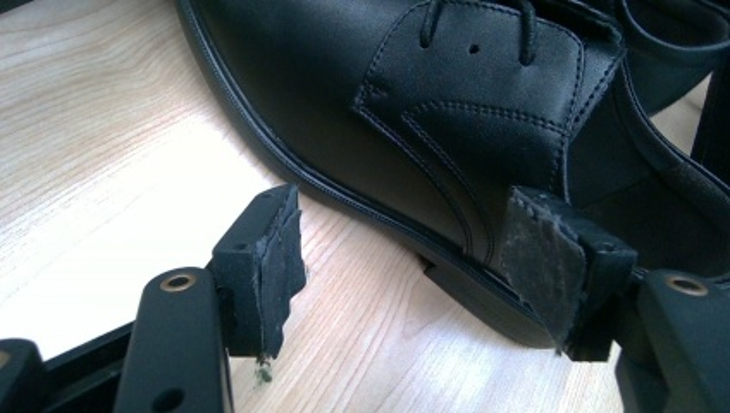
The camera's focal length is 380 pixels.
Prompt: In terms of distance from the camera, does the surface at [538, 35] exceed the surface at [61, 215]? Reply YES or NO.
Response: NO

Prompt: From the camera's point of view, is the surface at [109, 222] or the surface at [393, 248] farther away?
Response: the surface at [393, 248]

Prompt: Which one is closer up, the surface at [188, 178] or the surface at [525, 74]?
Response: the surface at [525, 74]

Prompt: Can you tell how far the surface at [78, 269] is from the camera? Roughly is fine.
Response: approximately 5 inches

